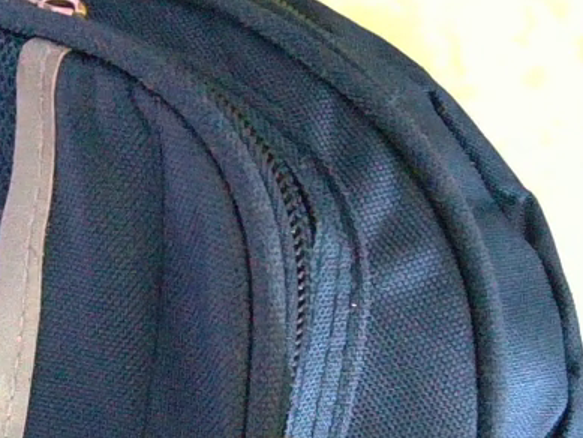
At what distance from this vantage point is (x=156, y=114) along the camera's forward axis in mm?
98

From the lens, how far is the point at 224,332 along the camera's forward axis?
0.279ft

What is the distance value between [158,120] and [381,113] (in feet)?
0.140

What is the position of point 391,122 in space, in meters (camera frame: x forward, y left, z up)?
(0.115, -0.019, 0.018)

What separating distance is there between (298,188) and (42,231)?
47 millimetres

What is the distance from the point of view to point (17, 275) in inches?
4.03

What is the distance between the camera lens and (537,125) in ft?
0.880

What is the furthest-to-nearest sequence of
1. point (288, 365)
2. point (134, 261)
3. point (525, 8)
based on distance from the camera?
point (525, 8)
point (134, 261)
point (288, 365)

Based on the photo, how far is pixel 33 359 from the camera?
0.330 feet

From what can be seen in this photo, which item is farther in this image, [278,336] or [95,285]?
[95,285]

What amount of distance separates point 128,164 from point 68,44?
0.024 meters

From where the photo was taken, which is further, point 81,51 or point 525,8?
point 525,8

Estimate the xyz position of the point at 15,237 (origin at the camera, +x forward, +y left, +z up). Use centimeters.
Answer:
(10.3, 5.0, -0.3)

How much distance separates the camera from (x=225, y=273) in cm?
8.6

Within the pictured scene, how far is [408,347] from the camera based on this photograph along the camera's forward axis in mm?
106

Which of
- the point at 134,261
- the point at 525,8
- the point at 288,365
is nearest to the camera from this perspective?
the point at 288,365

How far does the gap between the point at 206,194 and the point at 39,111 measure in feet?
0.124

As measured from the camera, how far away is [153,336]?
9.8cm

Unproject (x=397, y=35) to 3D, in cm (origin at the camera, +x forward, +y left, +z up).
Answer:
(28.0, -4.8, 8.4)

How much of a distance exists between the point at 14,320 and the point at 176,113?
4.7 cm

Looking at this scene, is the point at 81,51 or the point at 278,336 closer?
the point at 278,336

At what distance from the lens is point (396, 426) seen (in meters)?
0.104

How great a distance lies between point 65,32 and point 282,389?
0.072 m
